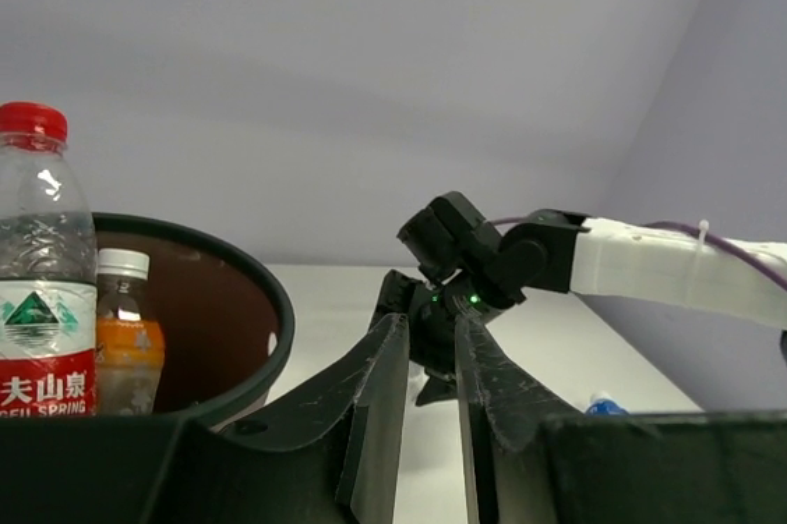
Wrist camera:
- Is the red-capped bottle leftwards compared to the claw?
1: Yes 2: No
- 1
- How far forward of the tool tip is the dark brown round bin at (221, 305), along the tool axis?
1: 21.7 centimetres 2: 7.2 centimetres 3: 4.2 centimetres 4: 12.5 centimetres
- 4
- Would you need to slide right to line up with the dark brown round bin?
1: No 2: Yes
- 1
